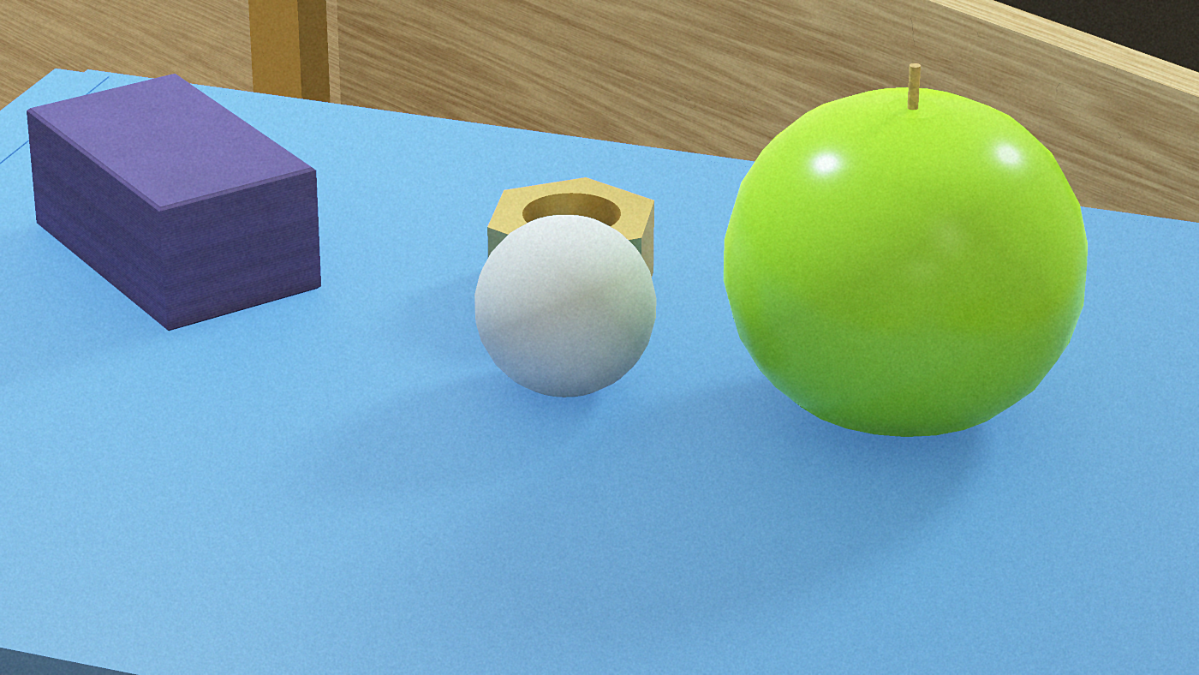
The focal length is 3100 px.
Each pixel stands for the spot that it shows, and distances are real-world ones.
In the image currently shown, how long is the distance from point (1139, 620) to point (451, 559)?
0.15 meters

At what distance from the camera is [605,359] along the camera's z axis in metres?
0.71

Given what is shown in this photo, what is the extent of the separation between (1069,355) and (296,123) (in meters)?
0.24

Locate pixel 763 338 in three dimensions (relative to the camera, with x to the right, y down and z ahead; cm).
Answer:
(3.7, 0.0, 69.0)

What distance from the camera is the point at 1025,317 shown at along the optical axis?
0.68 m

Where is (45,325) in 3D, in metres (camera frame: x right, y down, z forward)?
(-0.136, -0.003, 0.761)

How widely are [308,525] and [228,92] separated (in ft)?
0.81

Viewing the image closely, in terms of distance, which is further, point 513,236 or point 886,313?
point 513,236

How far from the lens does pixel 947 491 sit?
2.264 feet

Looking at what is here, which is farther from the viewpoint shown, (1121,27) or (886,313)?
(1121,27)

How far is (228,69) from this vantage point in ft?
14.80

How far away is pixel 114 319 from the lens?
2.506 feet

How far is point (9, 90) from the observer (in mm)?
4441

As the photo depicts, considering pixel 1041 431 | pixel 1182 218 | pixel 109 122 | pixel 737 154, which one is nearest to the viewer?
pixel 1041 431

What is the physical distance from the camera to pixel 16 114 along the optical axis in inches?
34.52

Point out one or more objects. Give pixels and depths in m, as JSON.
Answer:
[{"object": "ball", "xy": [565, 306], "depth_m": 0.703}]

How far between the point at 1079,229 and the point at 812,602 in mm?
109

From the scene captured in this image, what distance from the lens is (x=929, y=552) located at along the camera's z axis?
2.187ft
